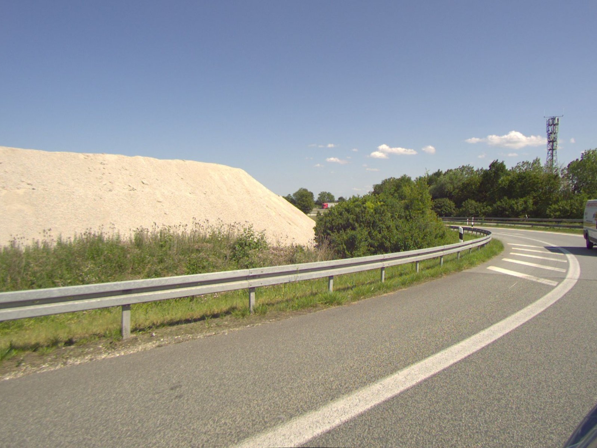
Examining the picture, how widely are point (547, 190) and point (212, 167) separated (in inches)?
2271

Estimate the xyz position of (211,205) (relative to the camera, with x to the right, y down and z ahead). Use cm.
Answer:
(-776, -160, 3337)

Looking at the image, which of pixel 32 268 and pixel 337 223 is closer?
pixel 32 268

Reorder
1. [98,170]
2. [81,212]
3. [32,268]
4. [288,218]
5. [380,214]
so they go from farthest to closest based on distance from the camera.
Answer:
[288,218] > [98,170] > [81,212] > [380,214] > [32,268]

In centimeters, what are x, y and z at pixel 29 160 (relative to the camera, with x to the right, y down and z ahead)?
(-2084, -474, 2947)

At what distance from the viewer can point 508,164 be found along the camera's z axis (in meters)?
77.8

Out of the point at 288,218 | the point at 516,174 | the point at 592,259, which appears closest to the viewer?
the point at 592,259

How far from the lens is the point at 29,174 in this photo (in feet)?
92.6

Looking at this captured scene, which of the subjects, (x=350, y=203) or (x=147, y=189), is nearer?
(x=350, y=203)

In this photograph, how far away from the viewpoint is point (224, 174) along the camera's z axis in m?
39.1

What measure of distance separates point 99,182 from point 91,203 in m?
3.03

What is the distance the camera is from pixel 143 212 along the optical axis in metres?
29.1

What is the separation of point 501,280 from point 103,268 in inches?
509

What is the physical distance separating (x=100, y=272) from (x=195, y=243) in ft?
14.2

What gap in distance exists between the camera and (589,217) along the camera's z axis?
1916 cm

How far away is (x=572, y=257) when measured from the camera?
574 inches

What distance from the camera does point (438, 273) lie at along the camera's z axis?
1046cm

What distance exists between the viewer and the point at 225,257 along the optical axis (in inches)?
652

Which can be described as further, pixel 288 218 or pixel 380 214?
pixel 288 218

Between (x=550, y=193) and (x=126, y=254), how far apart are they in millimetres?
70160

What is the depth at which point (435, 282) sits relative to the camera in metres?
9.27

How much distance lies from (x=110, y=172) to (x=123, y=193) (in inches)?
130

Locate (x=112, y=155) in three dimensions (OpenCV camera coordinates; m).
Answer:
(-16.72, -5.97, 33.99)
